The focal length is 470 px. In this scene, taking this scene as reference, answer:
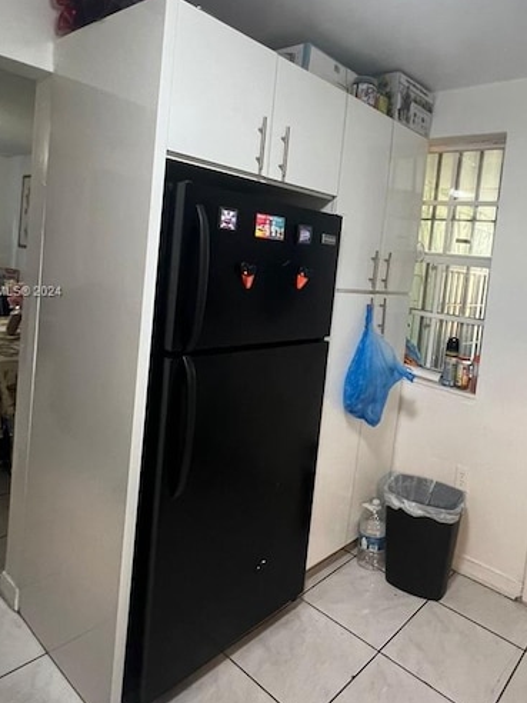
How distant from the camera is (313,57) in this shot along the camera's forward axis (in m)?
1.70

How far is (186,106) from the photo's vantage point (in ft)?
4.15

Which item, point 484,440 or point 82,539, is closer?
point 82,539

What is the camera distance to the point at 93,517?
1604 millimetres

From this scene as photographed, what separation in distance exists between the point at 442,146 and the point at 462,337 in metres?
1.02

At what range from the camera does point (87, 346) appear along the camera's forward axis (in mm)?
1576

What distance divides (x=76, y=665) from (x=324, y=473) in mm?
1039

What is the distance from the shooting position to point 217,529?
65.4 inches

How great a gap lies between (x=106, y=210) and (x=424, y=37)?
1.39m

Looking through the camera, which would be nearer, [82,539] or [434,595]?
[82,539]

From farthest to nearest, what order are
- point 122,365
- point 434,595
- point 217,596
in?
point 434,595 → point 217,596 → point 122,365

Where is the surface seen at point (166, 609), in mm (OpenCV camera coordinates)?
(-266, 749, 1582)

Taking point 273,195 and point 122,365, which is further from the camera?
point 273,195

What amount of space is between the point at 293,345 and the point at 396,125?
1.13 m

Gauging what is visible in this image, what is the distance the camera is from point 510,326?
80.5 inches

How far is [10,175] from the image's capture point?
15.3ft

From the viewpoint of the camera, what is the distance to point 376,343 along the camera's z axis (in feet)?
6.76

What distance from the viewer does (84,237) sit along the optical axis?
1.55 m

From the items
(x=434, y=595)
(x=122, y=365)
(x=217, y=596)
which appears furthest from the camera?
(x=434, y=595)

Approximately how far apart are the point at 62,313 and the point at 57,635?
1.09 m

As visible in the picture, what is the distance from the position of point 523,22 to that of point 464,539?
227 cm

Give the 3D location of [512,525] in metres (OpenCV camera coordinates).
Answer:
(1.16, 0.79, 2.14)

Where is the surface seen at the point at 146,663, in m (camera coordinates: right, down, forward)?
(-0.32, 0.89, 1.58)
